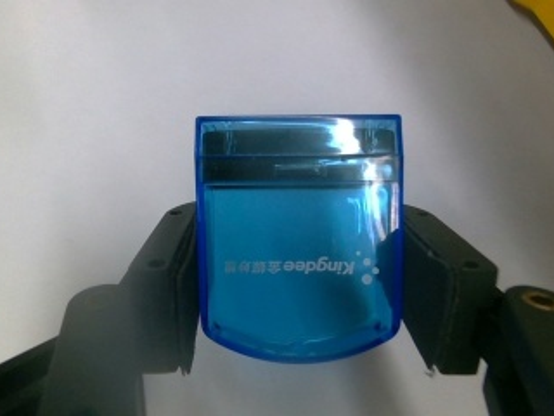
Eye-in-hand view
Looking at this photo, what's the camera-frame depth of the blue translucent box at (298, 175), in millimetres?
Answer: 77 millimetres
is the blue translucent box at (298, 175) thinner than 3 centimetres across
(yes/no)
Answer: no
